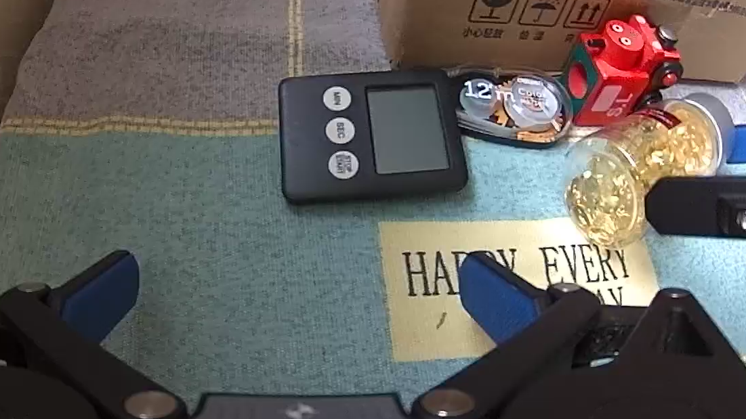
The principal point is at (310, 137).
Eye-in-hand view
how far is the black square timer from the camera along each axis (x right, y down, z forward)? give three numbers in mm.
(21, 0, 188)

